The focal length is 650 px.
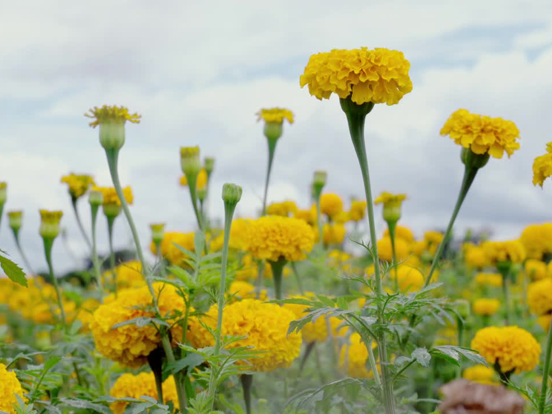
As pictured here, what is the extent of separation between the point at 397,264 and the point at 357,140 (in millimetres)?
323

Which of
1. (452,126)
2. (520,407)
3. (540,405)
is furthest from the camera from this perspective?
(452,126)

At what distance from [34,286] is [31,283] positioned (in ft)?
0.11

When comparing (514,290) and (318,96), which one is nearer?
(318,96)

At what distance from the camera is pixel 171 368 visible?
1.70 meters

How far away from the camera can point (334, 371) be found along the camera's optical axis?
294cm

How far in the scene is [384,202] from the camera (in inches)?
102

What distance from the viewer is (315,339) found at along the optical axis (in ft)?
8.55

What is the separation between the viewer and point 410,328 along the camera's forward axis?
1909 mm

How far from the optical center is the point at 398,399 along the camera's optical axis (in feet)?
7.09

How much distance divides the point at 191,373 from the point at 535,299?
257cm

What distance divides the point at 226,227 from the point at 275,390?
4.26 feet

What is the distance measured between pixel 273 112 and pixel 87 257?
91.6 inches

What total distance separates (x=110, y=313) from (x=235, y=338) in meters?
0.55

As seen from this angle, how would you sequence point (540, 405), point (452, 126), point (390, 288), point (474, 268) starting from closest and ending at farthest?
point (540, 405) < point (452, 126) < point (390, 288) < point (474, 268)

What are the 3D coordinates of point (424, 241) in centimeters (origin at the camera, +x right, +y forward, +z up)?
(110, 482, -26)

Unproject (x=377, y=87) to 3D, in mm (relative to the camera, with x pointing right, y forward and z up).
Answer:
(254, 1629, 300)

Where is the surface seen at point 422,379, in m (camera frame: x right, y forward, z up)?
(0.96, 4.28, -1.13)

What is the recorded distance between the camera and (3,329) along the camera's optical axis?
2693 millimetres

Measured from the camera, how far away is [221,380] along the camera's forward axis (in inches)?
61.9

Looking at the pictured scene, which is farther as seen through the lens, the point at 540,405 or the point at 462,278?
the point at 462,278

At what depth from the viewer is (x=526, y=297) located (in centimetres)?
471

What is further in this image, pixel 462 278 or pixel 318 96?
pixel 462 278
